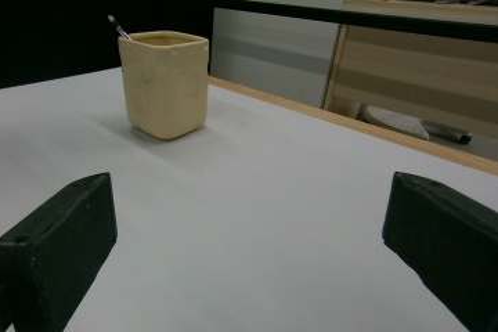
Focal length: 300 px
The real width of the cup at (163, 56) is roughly 10 cm.
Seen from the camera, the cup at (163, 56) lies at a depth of 30 cm.
